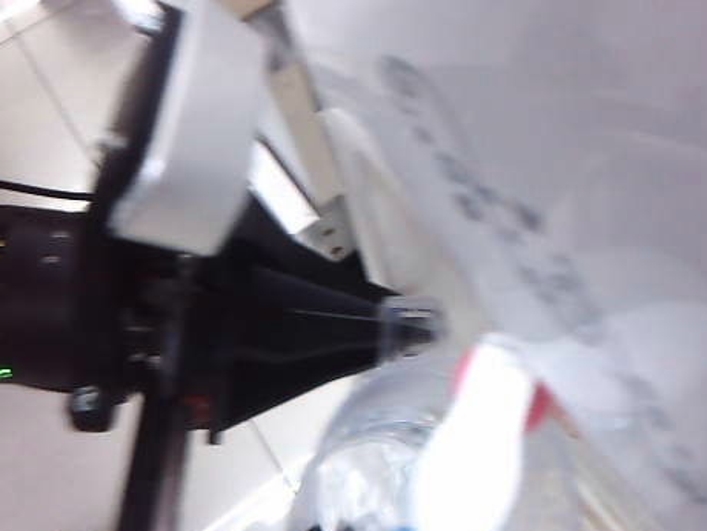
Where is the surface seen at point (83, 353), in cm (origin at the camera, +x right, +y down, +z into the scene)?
(-7.8, 2.5, 20.8)

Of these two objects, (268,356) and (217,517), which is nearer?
(268,356)

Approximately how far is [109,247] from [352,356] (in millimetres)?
86

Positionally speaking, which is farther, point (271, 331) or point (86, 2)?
point (86, 2)

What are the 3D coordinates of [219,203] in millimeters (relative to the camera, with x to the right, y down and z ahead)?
(-31, -14, 162)

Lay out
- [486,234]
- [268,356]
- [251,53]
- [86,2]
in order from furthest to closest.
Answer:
1. [86,2]
2. [268,356]
3. [251,53]
4. [486,234]

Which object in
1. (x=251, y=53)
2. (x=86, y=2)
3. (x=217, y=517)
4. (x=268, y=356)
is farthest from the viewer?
(x=86, y=2)

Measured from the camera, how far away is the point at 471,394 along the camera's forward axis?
0.149 m

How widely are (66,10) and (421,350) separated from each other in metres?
1.469

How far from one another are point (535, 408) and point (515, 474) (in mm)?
21

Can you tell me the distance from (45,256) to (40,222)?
13 millimetres

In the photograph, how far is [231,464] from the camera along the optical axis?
42.36 inches

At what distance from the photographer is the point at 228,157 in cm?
15.6

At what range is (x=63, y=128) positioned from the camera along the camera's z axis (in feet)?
4.407

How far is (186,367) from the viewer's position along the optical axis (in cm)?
20.7

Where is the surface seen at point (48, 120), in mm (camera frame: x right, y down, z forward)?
(-575, -273, 1356)

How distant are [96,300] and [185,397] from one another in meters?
0.039

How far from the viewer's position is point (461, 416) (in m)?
0.146

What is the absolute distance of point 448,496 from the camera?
138 mm

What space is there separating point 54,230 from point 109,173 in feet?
0.224

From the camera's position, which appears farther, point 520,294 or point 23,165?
point 23,165

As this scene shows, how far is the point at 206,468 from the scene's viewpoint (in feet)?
3.539

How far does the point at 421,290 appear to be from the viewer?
24.9 cm
